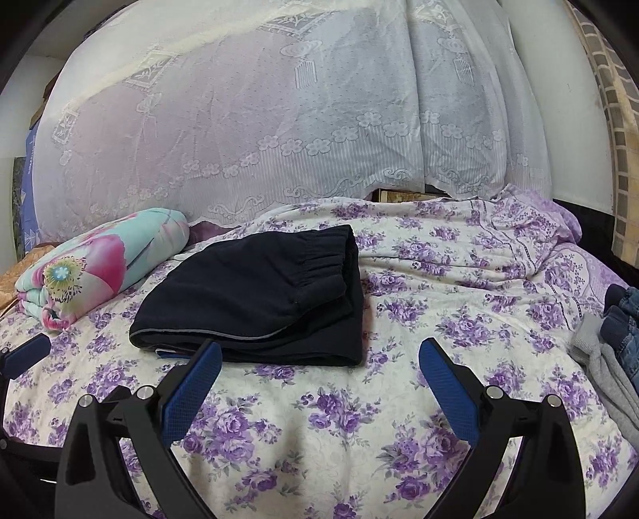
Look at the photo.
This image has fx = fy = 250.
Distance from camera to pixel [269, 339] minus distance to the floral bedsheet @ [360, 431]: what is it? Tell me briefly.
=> Roughly 0.059 m farther from the camera.
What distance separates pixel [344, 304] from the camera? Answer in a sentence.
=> It's roughly 0.226 m from the lens.
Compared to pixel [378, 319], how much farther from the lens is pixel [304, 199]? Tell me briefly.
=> Estimated 0.235 m.
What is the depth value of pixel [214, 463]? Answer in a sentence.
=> I'd say 0.116 m.
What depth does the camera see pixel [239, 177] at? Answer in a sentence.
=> The camera is 0.528 m from pixel [239, 177].
